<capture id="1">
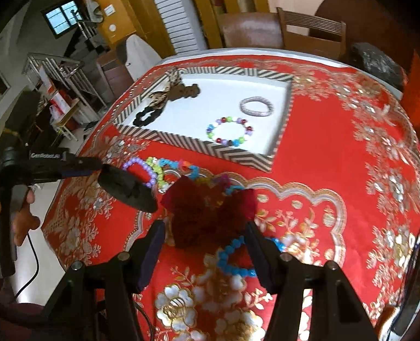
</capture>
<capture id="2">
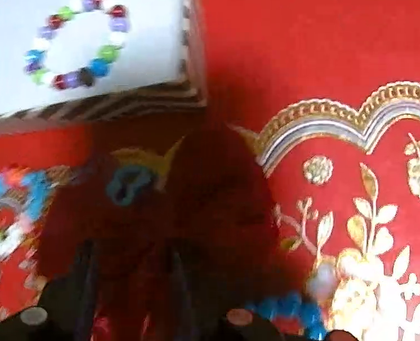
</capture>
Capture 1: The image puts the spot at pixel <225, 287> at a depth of 14.8 cm.
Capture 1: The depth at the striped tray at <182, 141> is 24.4 cm.
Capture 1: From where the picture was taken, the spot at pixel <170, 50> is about 100.0 cm away.
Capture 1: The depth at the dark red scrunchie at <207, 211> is 19.7 cm.
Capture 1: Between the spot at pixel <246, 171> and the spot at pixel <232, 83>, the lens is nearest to the spot at pixel <246, 171>.
